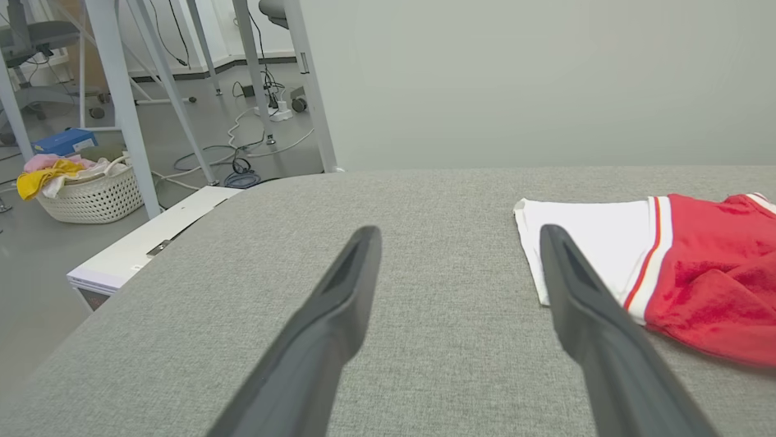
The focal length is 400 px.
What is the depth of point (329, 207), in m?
0.407
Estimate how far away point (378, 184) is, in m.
0.448
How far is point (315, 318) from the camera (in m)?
0.074
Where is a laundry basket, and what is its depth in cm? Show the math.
Location: (98, 199)
Opposite edges: (82, 179), (101, 223)
Size in the image = sqrt((101 - 82)^2 + (223 - 179)^2) = 48 px
Actual size ≈ 13.3 cm
Depth = focal length * actual size / size in the image = 400 * 13.3 / 48 = 110.8 cm
